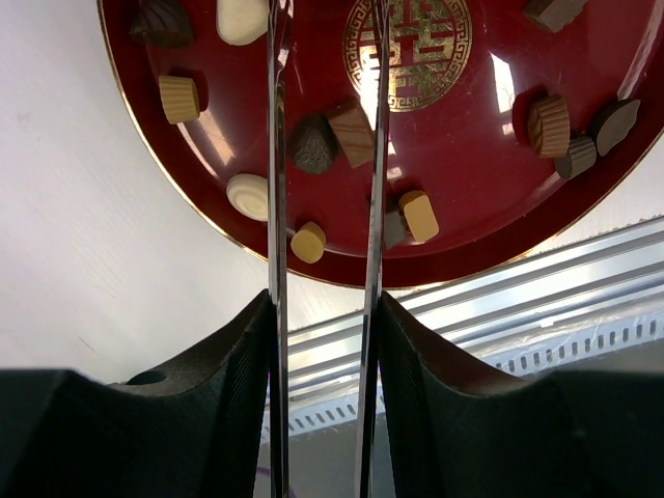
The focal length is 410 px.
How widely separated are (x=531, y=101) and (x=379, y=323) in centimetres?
18.5

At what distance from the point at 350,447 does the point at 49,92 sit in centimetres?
40.2

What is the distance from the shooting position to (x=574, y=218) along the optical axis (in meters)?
0.252

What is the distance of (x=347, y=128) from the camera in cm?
22.8

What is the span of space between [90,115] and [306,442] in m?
0.357

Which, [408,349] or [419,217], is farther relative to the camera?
[419,217]

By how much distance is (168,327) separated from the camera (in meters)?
0.333

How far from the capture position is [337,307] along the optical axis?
1.072ft

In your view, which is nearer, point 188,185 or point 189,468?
point 189,468

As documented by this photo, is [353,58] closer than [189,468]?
No

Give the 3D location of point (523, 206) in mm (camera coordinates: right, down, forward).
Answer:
(128, -30, 272)

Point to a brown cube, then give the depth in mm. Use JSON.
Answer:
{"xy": [353, 131], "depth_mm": 229}

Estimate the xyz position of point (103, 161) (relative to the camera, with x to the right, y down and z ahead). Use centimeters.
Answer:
(-14.4, -5.6, 25.3)

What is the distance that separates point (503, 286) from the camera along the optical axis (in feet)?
1.049

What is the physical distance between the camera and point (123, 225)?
0.915ft

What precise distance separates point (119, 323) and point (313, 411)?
194mm

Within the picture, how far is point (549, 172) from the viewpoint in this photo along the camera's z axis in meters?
0.259

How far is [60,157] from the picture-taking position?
9.85 inches
